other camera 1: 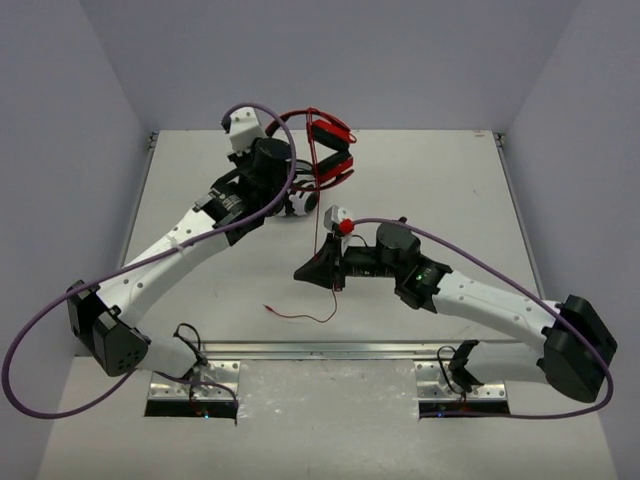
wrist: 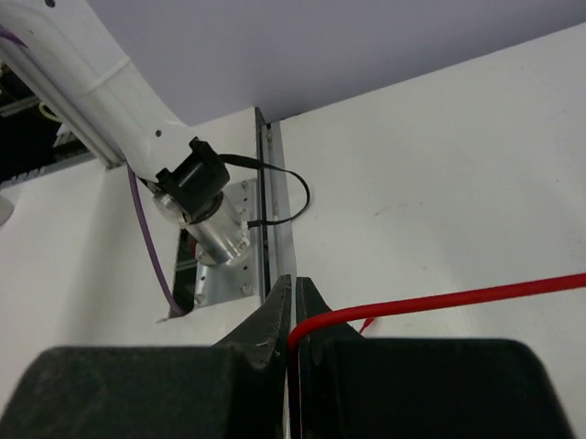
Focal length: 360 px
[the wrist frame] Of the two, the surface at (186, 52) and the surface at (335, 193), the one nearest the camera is the surface at (335, 193).
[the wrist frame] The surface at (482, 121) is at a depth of 50 centimeters.
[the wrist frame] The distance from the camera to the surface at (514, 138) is 46 centimeters.
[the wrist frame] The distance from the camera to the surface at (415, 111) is 55 centimeters.
